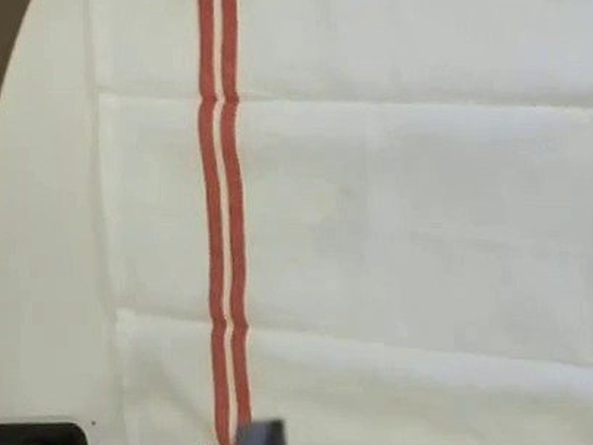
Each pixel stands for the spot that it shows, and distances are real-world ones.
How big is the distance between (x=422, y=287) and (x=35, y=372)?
296 mm

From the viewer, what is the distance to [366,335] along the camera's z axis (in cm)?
63.0

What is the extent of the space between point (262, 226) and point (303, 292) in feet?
0.15

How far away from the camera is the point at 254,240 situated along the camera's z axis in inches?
25.53

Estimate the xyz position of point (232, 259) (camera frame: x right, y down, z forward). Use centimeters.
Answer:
(-3.9, 2.3, 65.8)

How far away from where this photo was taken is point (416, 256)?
0.60 m

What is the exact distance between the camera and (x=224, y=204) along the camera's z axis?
652 mm

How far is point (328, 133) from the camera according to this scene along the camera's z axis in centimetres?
61.1

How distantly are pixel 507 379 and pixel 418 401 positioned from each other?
5.8 cm

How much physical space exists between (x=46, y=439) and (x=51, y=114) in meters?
0.23

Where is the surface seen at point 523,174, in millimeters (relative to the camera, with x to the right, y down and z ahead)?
(120, -25, 567)

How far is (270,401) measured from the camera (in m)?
0.67

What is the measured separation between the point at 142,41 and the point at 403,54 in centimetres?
16.4

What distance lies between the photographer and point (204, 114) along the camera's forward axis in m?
0.64

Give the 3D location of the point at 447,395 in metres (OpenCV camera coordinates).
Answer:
(0.088, 0.101, 0.616)

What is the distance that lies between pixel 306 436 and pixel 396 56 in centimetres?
24.1

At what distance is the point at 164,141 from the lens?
66.0cm

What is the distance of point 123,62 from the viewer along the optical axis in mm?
662
